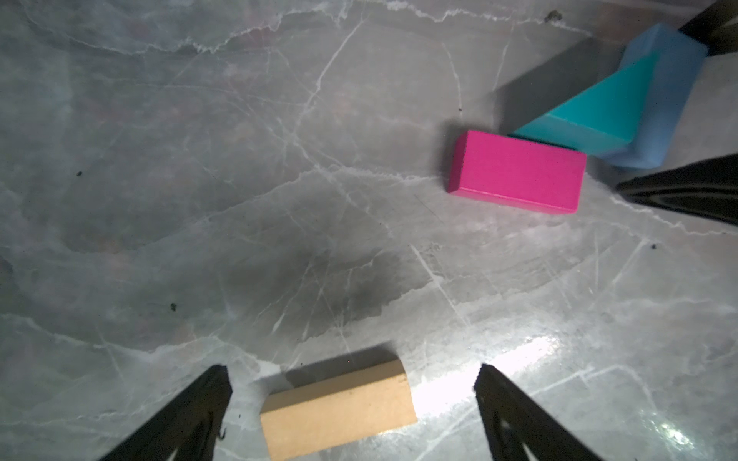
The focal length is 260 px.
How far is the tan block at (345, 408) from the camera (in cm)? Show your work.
Physical size ≈ 7.6 cm
Endpoints: (263, 432), (410, 390)
Size in pixels = √((410 - 263)² + (432 - 390)²) = 153 px
Distance from the camera = focal length · physical size / size in pixels = 260 · 7.6 / 153 = 12.9 cm
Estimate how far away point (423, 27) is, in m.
0.142
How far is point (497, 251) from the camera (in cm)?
14.2
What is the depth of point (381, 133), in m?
0.142
